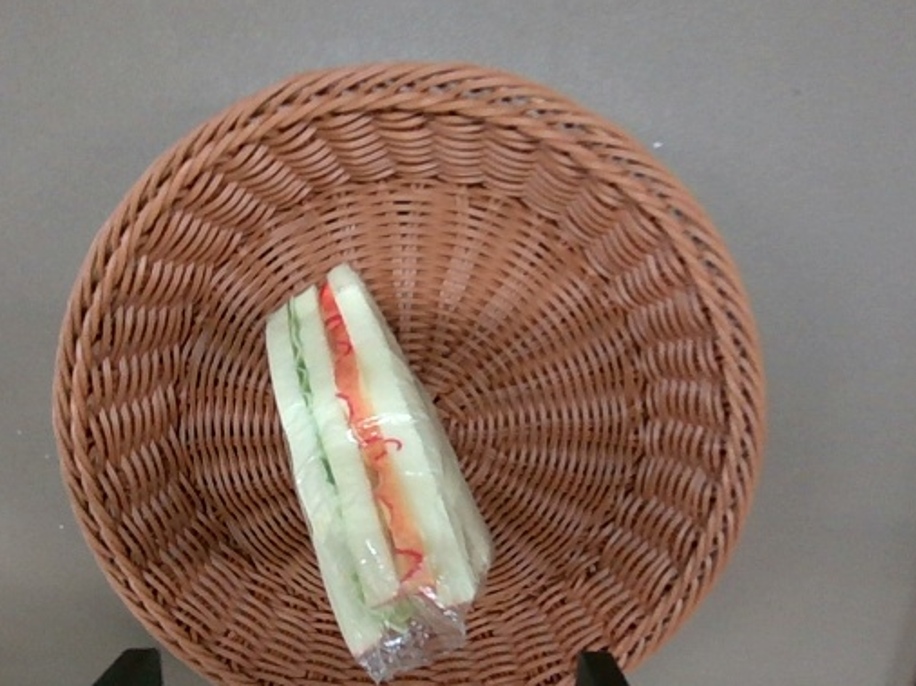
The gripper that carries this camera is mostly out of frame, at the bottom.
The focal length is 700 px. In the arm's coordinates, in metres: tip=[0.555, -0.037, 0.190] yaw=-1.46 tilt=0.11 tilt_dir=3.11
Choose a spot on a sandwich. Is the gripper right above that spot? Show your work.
Sandwich: pixel (372, 484)
Going straight down, the gripper lands at: (392, 532)
Offset right in the image ≈ -0.008 m
Offset up in the image ≈ 0.012 m
Image right, in the arm's axes = (cos(yaw), sin(yaw)) = (cos(-1.46), sin(-1.46)) = (0.111, -0.994)
Image up, in the arm's axes = (-sin(yaw), cos(yaw)) = (0.994, 0.111)
Move = offset right * image right + offset up * image up = -0.008 * (0.111, -0.994) + 0.012 * (0.994, 0.111) = (0.011, 0.009) m
Target = tip + move = (0.555, -0.037) + (0.011, 0.009) = (0.566, -0.028) m
Distance to move = sqrt(0.011^2 + 0.009^2) = 0.014 m
Lined up (within 0.02 m)? 0.014 < 0.02, so yes
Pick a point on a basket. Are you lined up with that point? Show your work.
Basket: pixel (603, 355)
Going straight down, the gripper lands at: (392, 532)
Offset right in the image ≈ 0.090 m
Offset up in the image ≈ 0.043 m
Image right, in the arm's axes = (cos(yaw), sin(yaw)) = (cos(-1.46), sin(-1.46)) = (0.111, -0.994)
Image up, in the arm's axes = (-sin(yaw), cos(yaw)) = (0.994, 0.111)
Move = offset right * image right + offset up * image up = 0.090 * (0.111, -0.994) + 0.043 * (0.994, 0.111) = (0.053, -0.085) m
Target = tip + move = (0.555, -0.037) + (0.053, -0.085) = (0.608, -0.122) m
Distance to move = sqrt(0.053^2 + (-0.085)^2) = 0.100 m
Lined up (within 0.02 m)? 0.100 >= 0.02, so no
